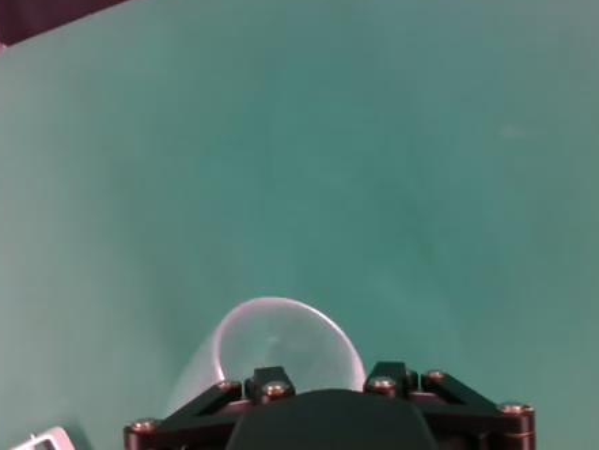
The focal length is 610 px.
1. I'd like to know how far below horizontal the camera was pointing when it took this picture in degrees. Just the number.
81
